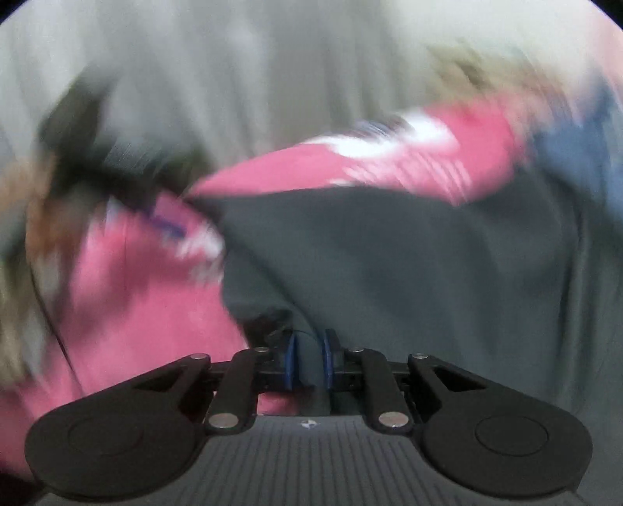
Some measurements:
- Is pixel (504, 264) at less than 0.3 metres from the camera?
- Yes.
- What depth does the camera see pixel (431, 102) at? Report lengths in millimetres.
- 1166 millimetres.
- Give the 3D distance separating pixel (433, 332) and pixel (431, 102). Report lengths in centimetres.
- 141.3 centimetres.
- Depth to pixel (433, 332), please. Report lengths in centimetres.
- 18.2 centimetres.
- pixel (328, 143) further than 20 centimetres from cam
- Yes.
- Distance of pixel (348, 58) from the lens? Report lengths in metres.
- 0.971 metres.
